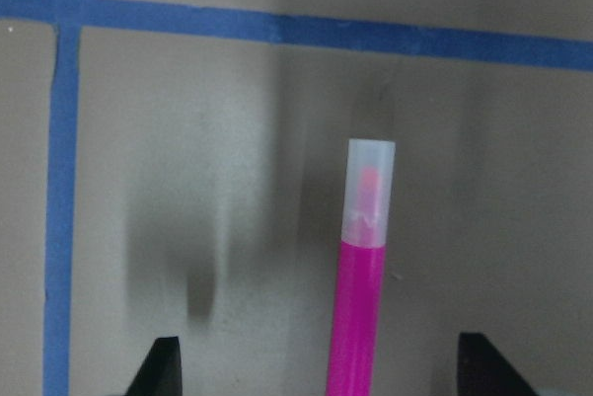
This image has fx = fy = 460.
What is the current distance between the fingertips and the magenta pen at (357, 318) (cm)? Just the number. 1.7
